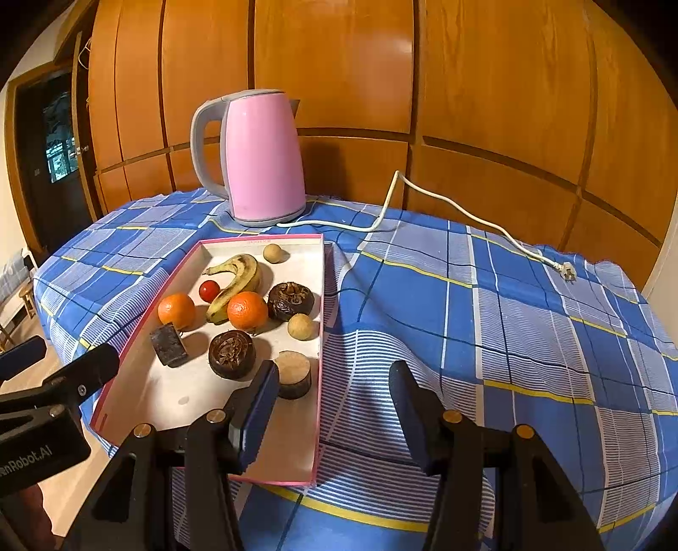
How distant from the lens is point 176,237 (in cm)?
43.5

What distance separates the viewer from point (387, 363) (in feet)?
0.647

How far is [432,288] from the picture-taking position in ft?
1.039

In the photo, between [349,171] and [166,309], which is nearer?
[166,309]

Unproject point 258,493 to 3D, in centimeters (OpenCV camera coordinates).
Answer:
(-5.1, 13.3, 13.3)

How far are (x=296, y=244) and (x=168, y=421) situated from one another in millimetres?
267

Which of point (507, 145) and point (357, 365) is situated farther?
point (507, 145)

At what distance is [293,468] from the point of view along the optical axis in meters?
0.148

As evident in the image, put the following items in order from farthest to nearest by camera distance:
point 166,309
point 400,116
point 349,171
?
1. point 349,171
2. point 400,116
3. point 166,309

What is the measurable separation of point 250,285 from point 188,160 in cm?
66.3

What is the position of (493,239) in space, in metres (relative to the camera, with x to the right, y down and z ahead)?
(0.303, -0.107, 0.420)

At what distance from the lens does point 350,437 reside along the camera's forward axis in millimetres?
169

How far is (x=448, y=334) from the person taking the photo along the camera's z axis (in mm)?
257

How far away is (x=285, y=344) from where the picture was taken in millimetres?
235

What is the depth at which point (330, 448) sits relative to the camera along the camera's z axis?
0.162m

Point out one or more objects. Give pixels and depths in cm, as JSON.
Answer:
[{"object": "banana", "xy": [235, 281], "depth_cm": 26.7}, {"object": "cut chunk", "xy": [168, 344], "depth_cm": 19.4}, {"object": "small red tomato", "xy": [209, 290], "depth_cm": 26.8}, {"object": "orange", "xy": [176, 310], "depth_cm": 22.4}]

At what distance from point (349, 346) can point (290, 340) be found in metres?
0.056

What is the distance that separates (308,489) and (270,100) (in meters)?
0.481
